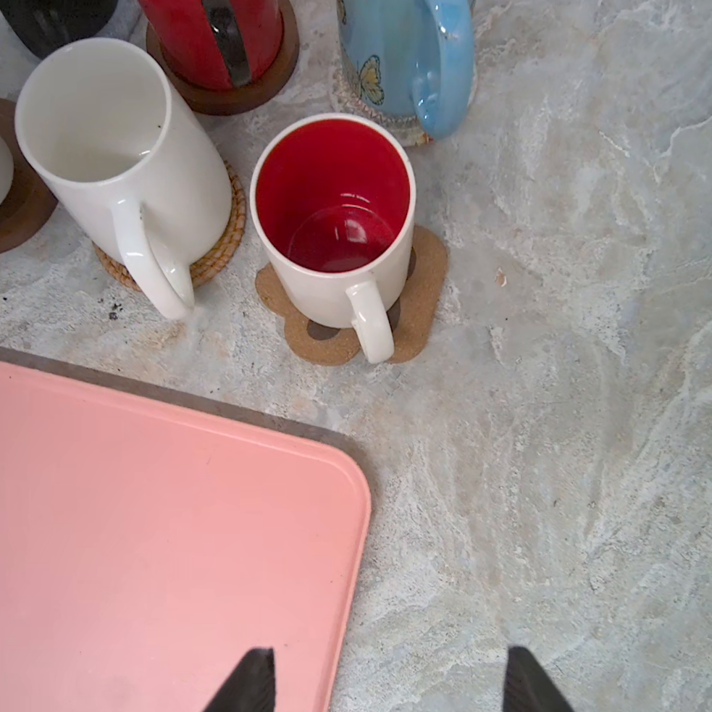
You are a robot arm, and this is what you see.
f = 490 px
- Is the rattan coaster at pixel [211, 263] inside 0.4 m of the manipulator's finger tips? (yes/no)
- yes
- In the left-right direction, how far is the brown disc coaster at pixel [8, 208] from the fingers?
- About 0.246 m to the left, I think.
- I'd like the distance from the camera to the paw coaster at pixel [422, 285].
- It's roughly 0.323 m from the lens.
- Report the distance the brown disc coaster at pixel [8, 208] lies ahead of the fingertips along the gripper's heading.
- It's 0.292 m.
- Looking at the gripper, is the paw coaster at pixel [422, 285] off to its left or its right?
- Should be right.
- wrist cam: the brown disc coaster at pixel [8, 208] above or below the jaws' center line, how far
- A correction of 0.047 m up.
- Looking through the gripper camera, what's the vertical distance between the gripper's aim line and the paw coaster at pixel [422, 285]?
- 0.005 m up relative to the gripper axis.
